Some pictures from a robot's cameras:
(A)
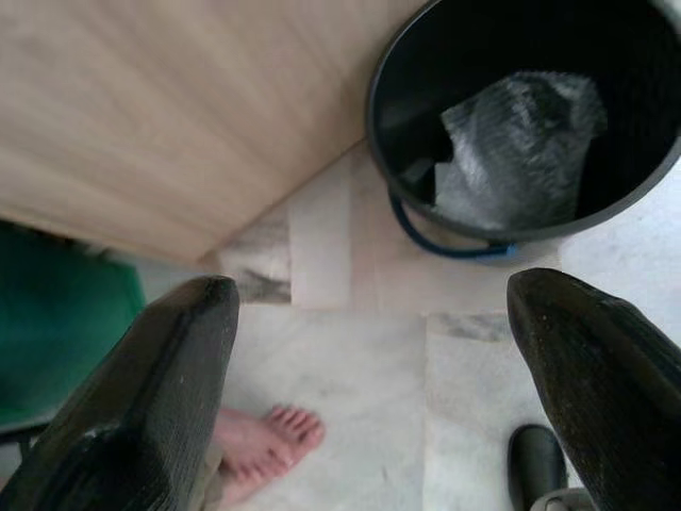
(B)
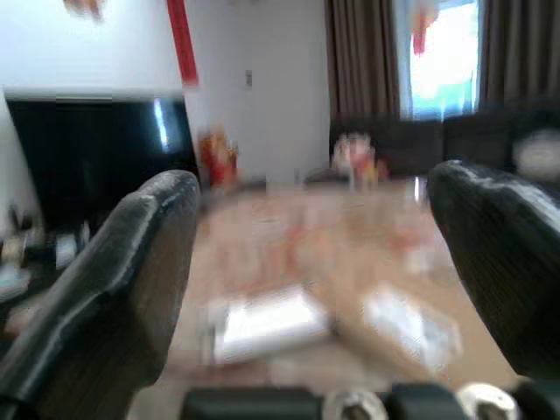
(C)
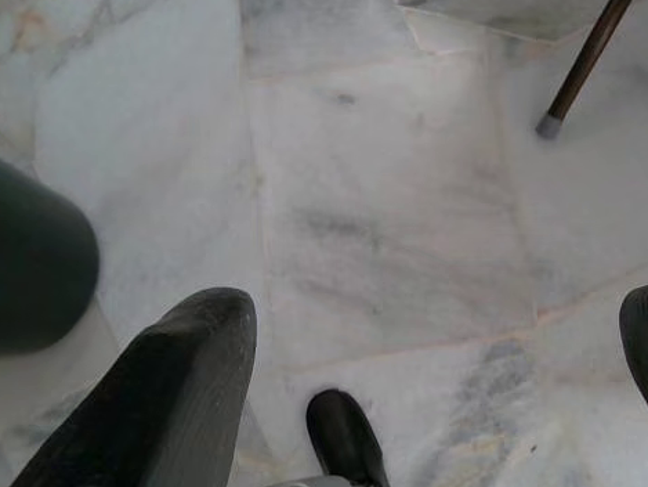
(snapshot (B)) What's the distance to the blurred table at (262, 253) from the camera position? It's roughly 32.2in from the lens.
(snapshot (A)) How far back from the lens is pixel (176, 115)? Looks like 17.9in.
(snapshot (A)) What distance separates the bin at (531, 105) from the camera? Estimated at 21.6in.
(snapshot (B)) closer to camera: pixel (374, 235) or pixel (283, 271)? Pixel (283, 271), I think.
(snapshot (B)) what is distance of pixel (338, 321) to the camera Pixel (338, 321) sits about 17.0in away.
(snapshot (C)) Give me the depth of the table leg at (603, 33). 23.6in, roughly.
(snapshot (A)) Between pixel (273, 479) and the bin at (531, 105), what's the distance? About 25.9in apart.
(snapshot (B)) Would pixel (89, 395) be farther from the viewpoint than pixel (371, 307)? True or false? False
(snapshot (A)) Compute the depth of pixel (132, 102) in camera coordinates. About 16.4in from the camera.
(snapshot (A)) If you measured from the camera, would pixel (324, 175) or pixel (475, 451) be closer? Pixel (475, 451) is closer.
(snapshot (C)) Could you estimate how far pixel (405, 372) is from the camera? Depth: 26.3in.
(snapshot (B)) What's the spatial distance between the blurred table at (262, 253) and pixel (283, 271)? Close to 5.3in.
